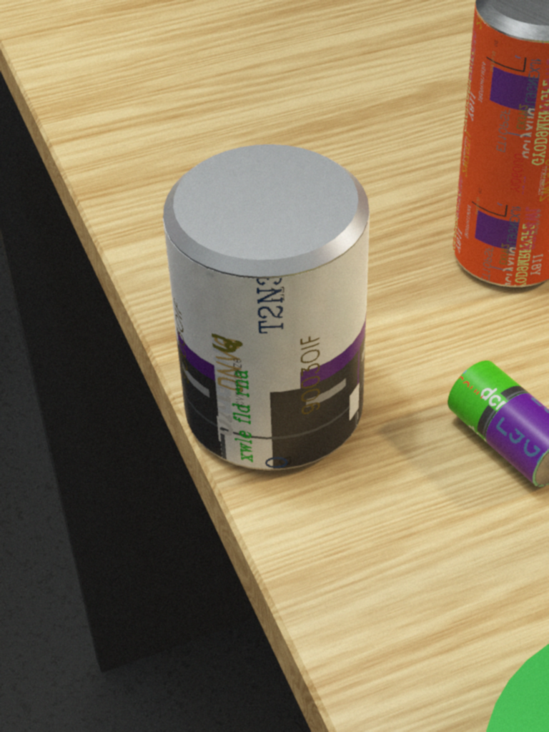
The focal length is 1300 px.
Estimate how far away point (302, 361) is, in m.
0.47
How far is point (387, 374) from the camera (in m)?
0.55
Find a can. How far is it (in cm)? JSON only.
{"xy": [269, 303], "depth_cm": 45.0}
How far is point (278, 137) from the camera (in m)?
0.68
